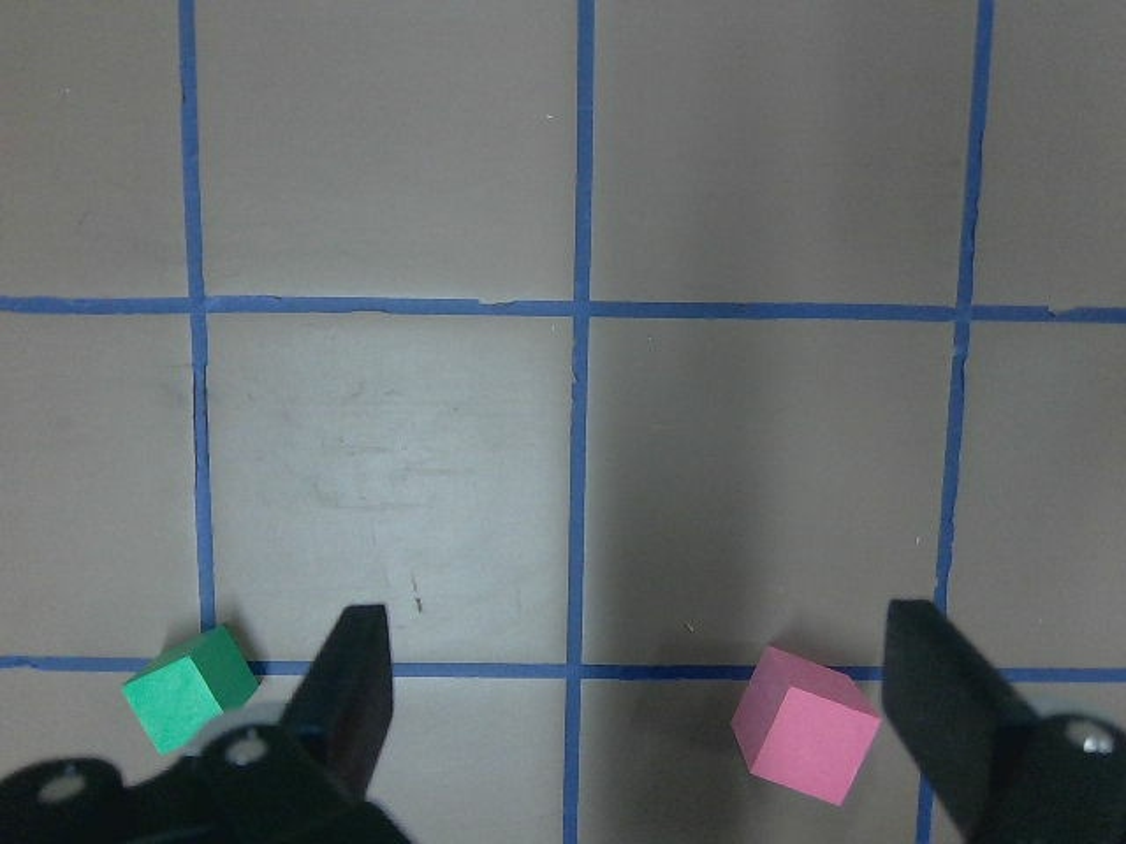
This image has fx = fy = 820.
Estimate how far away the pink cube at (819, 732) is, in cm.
48.3
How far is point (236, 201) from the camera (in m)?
0.50
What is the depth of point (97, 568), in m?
0.53
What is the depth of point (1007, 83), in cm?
49.5
